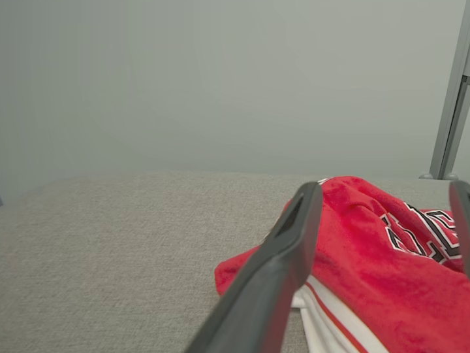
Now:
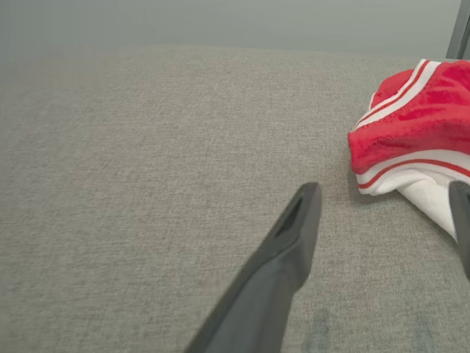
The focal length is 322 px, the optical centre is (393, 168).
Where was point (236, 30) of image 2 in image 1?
[241, 150]
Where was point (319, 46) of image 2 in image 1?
[314, 163]
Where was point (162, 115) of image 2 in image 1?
[161, 246]
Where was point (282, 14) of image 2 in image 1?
[283, 137]
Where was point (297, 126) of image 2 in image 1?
hidden
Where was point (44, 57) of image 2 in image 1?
[67, 184]
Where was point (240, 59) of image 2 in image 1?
[238, 189]
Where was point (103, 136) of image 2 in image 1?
[107, 267]
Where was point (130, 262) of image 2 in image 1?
out of view
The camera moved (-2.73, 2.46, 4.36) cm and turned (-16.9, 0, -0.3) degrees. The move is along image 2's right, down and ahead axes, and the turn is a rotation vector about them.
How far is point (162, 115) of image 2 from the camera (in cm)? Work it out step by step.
In image 1: (161, 246)
Lens distortion: too large to triangulate
Estimated depth ≈ 23.7 cm
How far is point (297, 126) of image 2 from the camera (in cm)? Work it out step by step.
In image 1: hidden, so can't triangulate
Estimated depth ≈ 24.6 cm
